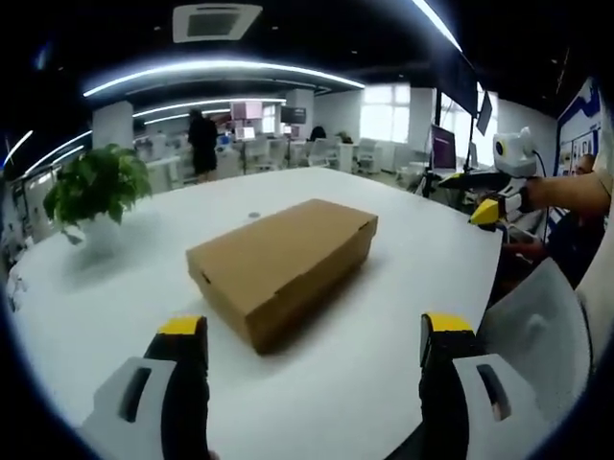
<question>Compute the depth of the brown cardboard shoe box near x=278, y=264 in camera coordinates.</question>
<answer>It's roughly 0.24 m from the lens.</answer>
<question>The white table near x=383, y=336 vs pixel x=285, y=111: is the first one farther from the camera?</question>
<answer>No</answer>
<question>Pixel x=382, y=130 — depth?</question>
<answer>The depth is 4.81 m.</answer>
